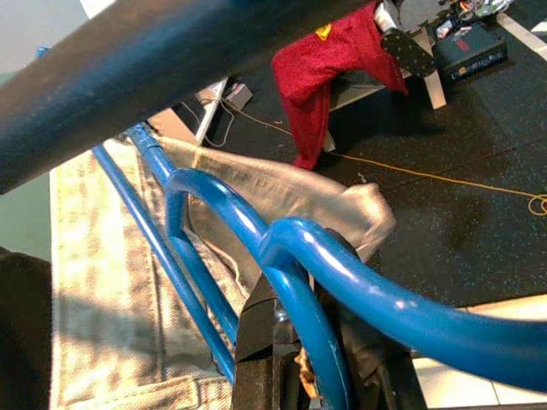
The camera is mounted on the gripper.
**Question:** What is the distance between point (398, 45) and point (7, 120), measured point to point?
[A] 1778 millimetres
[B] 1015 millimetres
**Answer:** [B]

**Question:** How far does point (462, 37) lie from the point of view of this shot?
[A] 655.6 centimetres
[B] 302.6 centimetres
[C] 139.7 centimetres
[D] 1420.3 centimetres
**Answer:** [C]

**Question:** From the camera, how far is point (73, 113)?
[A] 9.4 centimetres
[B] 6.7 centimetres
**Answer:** [B]

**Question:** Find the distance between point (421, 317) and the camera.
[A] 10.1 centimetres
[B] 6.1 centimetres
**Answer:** [B]

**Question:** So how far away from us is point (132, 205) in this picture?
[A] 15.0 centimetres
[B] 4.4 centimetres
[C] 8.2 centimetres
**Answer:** [A]

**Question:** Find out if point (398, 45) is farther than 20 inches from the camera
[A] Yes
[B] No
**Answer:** [A]

